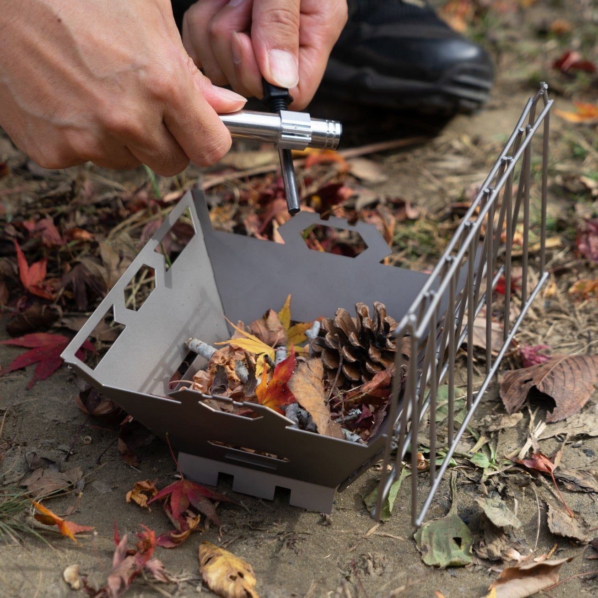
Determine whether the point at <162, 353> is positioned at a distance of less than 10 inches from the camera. nope
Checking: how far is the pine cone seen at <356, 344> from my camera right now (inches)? approximately 20.2 inches
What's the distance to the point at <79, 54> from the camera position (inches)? approximately 18.4 inches
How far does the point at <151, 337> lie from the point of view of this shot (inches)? approximately 20.4 inches
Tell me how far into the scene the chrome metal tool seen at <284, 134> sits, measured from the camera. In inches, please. approximately 20.2 inches
